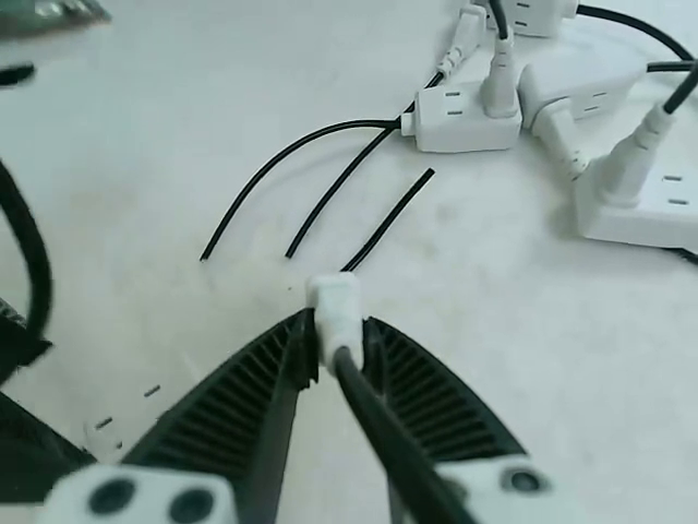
Is the surface at 347,157 at a shallower depth than the surface at 364,485? Return a boolean.
=> False
How far back from the lens is the surface at 374,225? No need to be exact. Reply in plain English.
=> The surface at 374,225 is at a depth of 235 mm.
Measure the surface at 56,304 to the surface at 374,225, straight line. No need to be exact. Reply in plain English.
=> The distance separating the surface at 56,304 and the surface at 374,225 is roughly 162 mm.
I'm trying to figure out if the surface at 603,120 or the surface at 248,484 is closer to the camera. Which? Reply in plain English.
=> Of the surface at 248,484 and the surface at 603,120, the one nearer the lens is the surface at 248,484.
how far away is the surface at 646,440 from the surface at 364,485
No need to be exact. Reply in plain English.
=> Taking depth into account, the surface at 364,485 and the surface at 646,440 are 104 mm apart.
What's the z-distance of the surface at 56,304 from the camera? No need to be exact. Reply in plain English.
=> The photo places the surface at 56,304 at a depth of 243 mm.
What's the camera depth reading for the surface at 646,440? No need to be exact. Reply in plain English.
=> In this image, the depth of the surface at 646,440 is roughly 179 mm.
Find the real distance, not the image one, between the surface at 248,484 and the surface at 603,120. No need to be exact. Reply in plain English.
=> distance from the surface at 248,484 to the surface at 603,120 is roughly 236 mm
